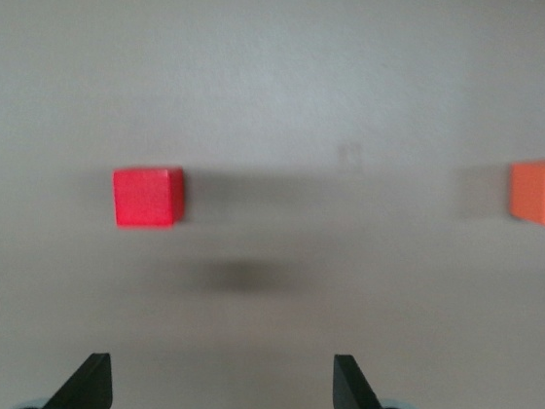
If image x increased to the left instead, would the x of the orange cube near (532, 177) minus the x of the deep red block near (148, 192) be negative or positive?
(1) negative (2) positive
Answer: 1
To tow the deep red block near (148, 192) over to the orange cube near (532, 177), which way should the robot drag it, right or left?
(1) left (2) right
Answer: 2
